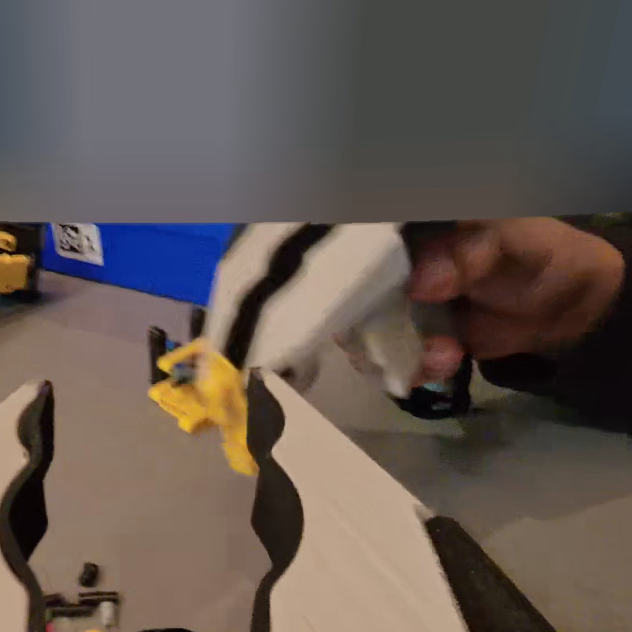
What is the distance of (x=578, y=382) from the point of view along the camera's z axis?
345mm

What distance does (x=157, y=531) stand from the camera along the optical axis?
257 mm

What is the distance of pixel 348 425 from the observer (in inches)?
13.63

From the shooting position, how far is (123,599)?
0.729 feet

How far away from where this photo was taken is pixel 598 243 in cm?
31.4

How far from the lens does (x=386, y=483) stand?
103 millimetres
